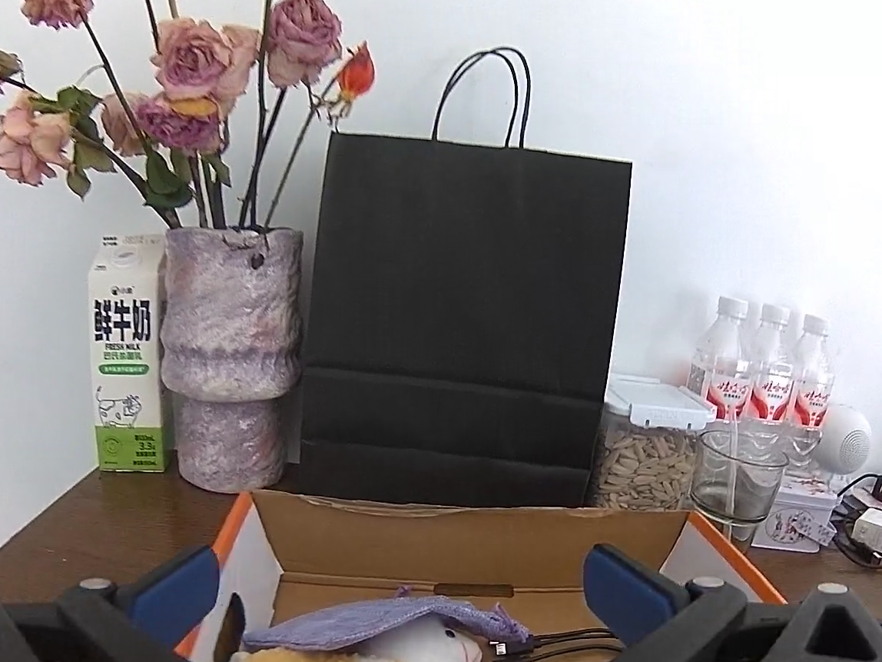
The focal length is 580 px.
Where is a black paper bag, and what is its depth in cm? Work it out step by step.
Position in the image: (469, 268)
Endpoints: (314, 259), (617, 295)
Size in the image = √((617 - 314)² + (295 - 259)²) = 305 px
Physical size ≈ 24.8 cm
Distance = focal length × physical size / size in the image = 580 × 24.8 / 305 = 47.2 cm
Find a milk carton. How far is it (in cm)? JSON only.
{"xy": [131, 407], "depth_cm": 51.3}
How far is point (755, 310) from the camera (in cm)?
52.2
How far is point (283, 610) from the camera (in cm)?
35.8
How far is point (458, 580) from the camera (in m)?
0.40
